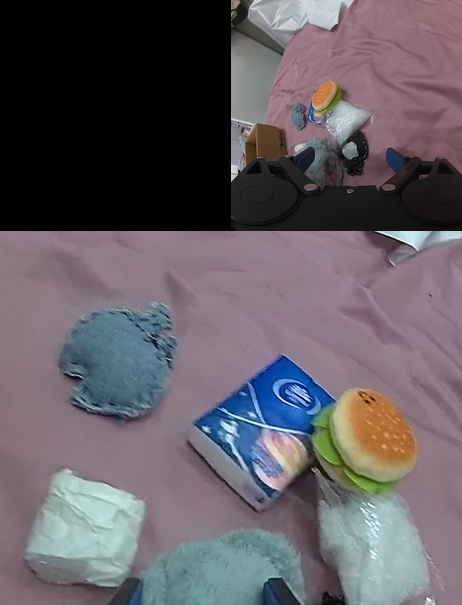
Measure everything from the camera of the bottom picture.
Query: What's the distance to the blue tissue pack located at column 259, row 433 from the camera position? Roughly is fine.
Result: around 9 inches
Query: How do the burger toy located at column 371, row 443 and the white wrapped packet located at column 84, row 537 compare, which is closer to the camera?
Result: the white wrapped packet
Query: Between the burger toy located at column 371, row 443 and the white wrapped packet located at column 84, row 537, how far is it? Roughly is fine.
Result: around 5 inches
Query: depth of the spot at column 231, row 502
Roughly is fine.
Result: around 10 inches
Query: Is the spot at column 177, row 232 nearer to the camera than the spot at column 377, row 405, or the other way round?
Result: the spot at column 377, row 405
